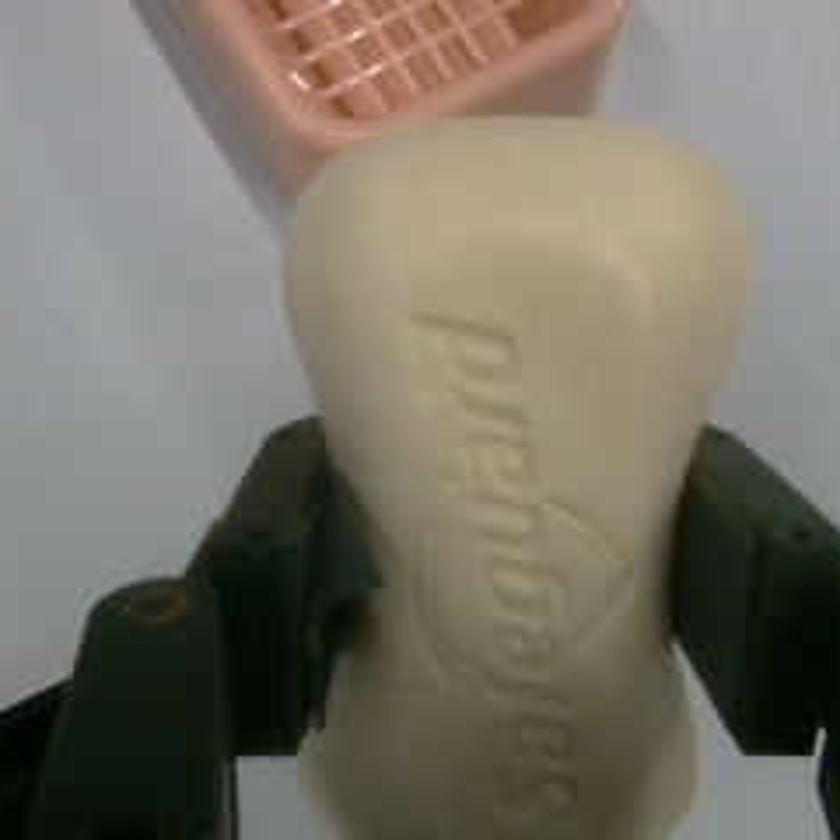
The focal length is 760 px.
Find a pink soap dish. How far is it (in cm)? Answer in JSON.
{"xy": [334, 68], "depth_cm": 17.6}
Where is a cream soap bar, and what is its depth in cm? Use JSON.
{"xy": [519, 246], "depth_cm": 7.5}
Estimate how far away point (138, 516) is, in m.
0.168
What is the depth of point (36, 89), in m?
0.183
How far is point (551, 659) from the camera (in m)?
0.080
